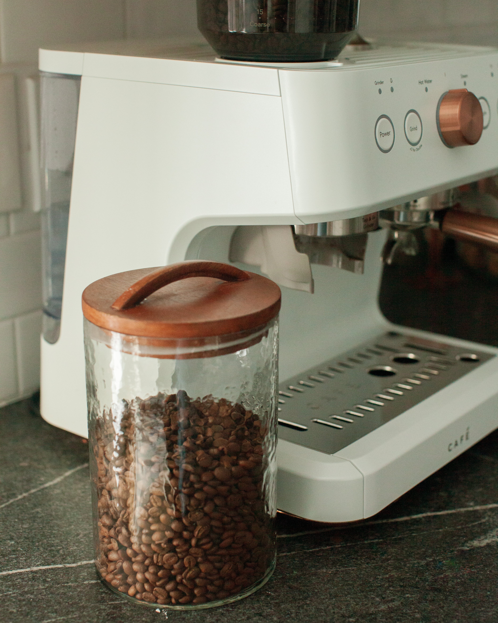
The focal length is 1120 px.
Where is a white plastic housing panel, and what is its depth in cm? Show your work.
Position in the image: (156, 196)
Opposite edges: (41, 408), (231, 91)
Size in the image = √((231 − 41)² + (408 − 91)²) = 370 px
Real size ≈ 26.1 cm
Depth = focal length × real size / size in the image = 1120 × 26.1 / 370 = 79.0 cm
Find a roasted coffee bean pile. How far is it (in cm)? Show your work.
Position in the image: (182, 499)
Opposite edges: (170, 395), (193, 604)
Size in the image = √((193 − 170)² + (604 − 395)²) = 210 px
Real size ≈ 13.4 cm
Depth = focal length × real size / size in the image = 1120 × 13.4 / 210 = 71.5 cm
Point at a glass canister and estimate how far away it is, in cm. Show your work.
Position in the image: (182, 430)
Opposite edges: (182, 263), (184, 607)
Size in the image = √((184 − 182)² + (607 − 263)²) = 344 px
Real size ≈ 21.9 cm
Depth = focal length × real size / size in the image = 1120 × 21.9 / 344 = 71.3 cm
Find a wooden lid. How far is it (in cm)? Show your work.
Position in the image: (182, 301)
Opposite edges: (81, 303), (279, 298)
Size in the image = √((279 − 81)² + (303 − 298)²) = 198 px
Real size ≈ 12.4 cm
Depth = focal length × real size / size in the image = 1120 × 12.4 / 198 = 70.1 cm
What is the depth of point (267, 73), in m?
0.722
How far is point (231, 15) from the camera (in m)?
0.746
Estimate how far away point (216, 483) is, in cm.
70.5
